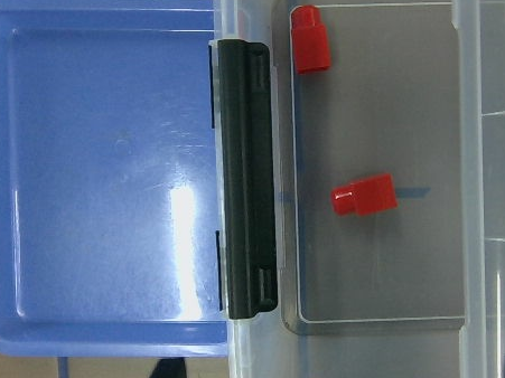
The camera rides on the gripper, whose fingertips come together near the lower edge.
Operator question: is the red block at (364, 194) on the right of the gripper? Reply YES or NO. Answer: YES
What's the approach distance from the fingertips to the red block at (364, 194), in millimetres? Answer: About 311 mm
